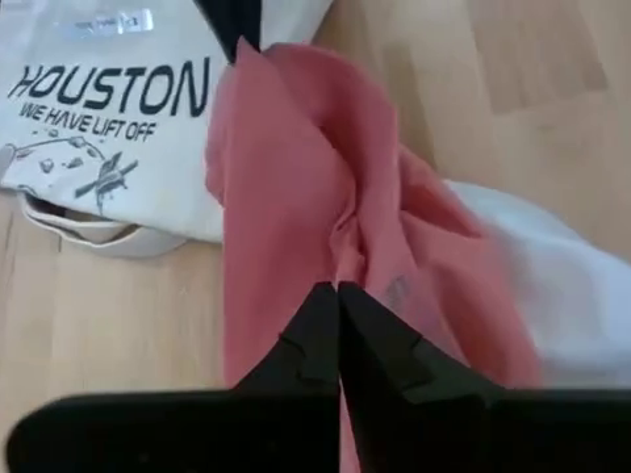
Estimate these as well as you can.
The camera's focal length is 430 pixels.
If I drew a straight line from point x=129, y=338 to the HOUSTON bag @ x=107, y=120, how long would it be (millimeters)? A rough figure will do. 134mm
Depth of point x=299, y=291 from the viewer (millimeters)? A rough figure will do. 178mm
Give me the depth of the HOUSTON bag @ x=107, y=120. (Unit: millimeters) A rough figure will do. 257mm
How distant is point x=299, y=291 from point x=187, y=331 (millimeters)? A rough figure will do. 76mm
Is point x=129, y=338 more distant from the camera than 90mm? yep
